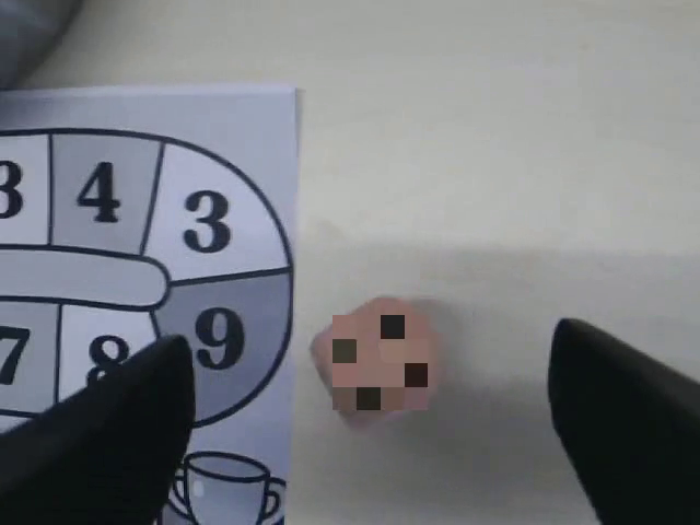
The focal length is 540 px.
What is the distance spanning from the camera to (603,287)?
0.166 meters

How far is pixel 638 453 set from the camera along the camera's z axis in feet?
0.282

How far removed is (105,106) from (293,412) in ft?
0.443

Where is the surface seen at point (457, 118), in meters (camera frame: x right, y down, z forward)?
(0.036, -0.040, 0.178)

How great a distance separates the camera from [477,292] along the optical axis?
175mm

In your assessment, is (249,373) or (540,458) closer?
(540,458)

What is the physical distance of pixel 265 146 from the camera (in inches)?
7.59

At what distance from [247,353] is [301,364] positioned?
2.0 cm

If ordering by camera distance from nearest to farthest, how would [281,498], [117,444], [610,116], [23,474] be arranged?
[23,474], [117,444], [610,116], [281,498]

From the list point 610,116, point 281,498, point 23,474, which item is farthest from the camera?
point 281,498

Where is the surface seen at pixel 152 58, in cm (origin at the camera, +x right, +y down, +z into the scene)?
(-7.4, -6.9, 20.4)

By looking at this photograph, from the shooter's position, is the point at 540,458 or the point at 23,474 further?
the point at 540,458

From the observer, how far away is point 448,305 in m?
0.177

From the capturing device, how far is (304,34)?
19.0cm

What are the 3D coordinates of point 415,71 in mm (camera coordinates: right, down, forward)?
(22, -57, 181)

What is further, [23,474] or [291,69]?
[291,69]

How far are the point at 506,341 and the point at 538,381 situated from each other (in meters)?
0.015

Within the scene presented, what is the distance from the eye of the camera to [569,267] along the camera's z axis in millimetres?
169

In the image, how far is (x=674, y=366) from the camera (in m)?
0.161

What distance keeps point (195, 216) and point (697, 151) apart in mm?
165

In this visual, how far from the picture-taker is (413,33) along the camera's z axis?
0.182 meters

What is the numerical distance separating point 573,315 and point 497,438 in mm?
46

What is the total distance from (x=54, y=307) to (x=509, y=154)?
179 millimetres
